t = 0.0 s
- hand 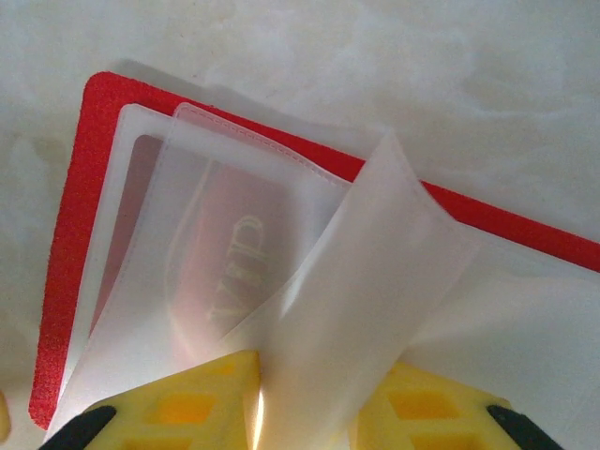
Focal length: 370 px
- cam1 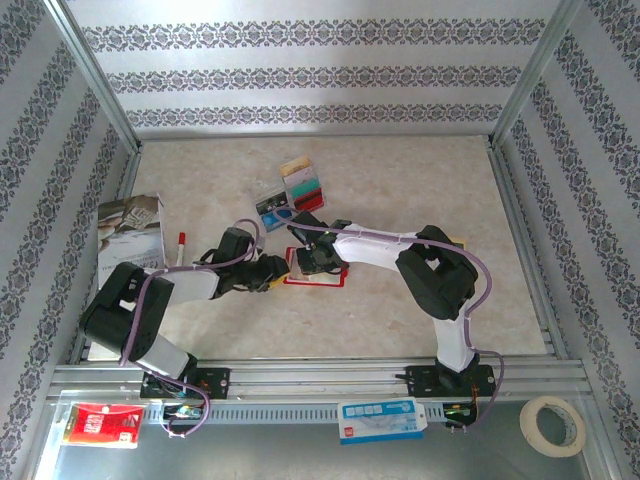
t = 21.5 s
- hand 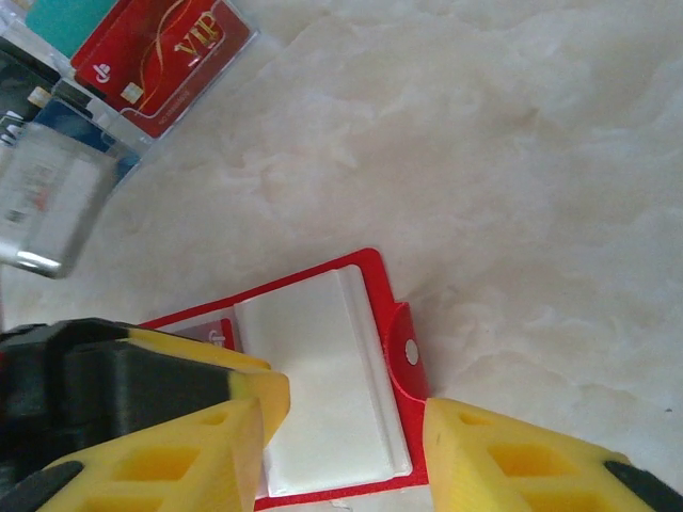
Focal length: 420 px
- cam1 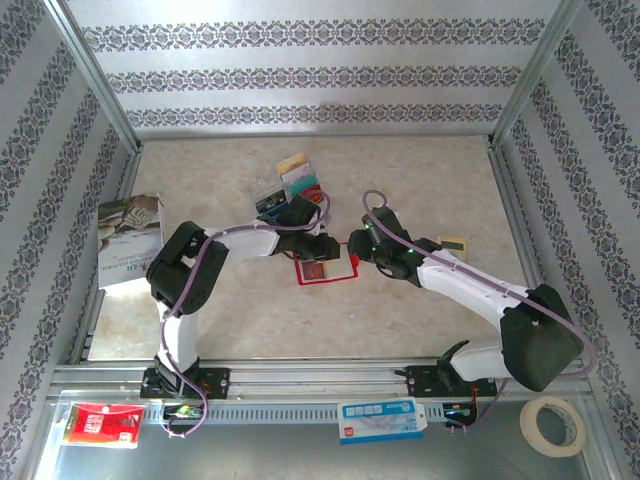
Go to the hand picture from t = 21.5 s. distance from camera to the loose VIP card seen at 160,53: 24 centimetres
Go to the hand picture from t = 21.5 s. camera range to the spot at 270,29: 25 centimetres
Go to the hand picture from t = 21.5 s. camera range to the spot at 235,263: 23 centimetres
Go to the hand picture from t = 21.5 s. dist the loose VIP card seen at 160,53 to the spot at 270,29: 7 centimetres
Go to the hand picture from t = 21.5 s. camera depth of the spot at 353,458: 19 centimetres
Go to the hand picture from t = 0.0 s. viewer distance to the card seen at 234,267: 9 centimetres
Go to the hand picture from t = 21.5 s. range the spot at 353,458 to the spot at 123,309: 17 centimetres
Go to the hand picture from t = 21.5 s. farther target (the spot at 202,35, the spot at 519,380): The spot at 202,35
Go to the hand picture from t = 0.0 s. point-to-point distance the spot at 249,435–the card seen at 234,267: 4 centimetres
